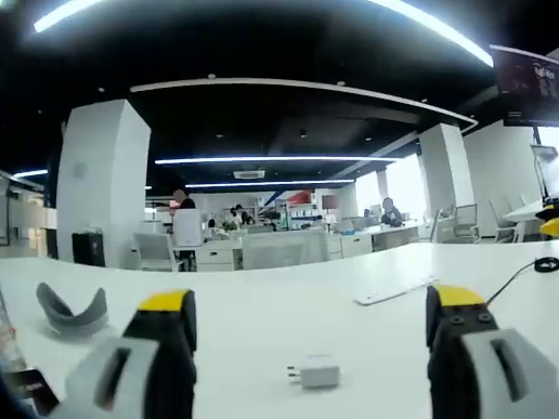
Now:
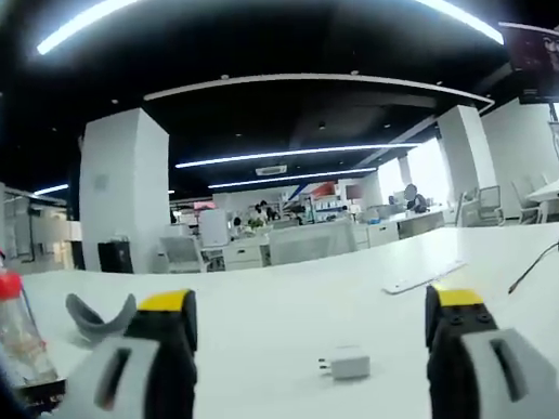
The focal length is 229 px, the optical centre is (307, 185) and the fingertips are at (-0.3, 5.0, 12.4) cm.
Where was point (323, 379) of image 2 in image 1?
[292, 387]
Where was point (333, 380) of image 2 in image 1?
[301, 388]
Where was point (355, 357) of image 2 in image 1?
[325, 366]
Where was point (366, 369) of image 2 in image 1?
[336, 379]
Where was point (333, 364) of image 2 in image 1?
[302, 372]
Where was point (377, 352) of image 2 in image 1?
[348, 362]
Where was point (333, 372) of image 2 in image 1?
[302, 381]
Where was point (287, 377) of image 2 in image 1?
[256, 383]
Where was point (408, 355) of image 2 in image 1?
[379, 365]
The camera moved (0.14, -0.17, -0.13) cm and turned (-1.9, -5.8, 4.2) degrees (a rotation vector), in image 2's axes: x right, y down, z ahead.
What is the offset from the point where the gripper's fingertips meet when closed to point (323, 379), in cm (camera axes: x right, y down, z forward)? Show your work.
Same point in image 1: (292, 387)
Lens distortion: too large to triangulate
Depth ≈ 20.9 cm
Right of the camera ≈ 2.0 cm
Down from the camera ≈ 24.3 cm
From the fingertips = (right, down, depth) - fingertips = (2.0, 24.3, 20.9) - (-0.3, 5.0, 12.4) = (2.3, 19.3, 8.5) cm
Between the fingers? no
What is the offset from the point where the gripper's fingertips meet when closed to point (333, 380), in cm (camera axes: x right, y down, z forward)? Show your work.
Same point in image 1: (301, 388)
Lens distortion: too large to triangulate
Depth ≈ 20.4 cm
Right of the camera ≈ 3.2 cm
Down from the camera ≈ 24.1 cm
From the fingertips = (right, down, depth) - fingertips = (3.2, 24.1, 20.4) - (-0.3, 5.0, 12.4) = (3.5, 19.1, 8.0) cm
Between the fingers? no
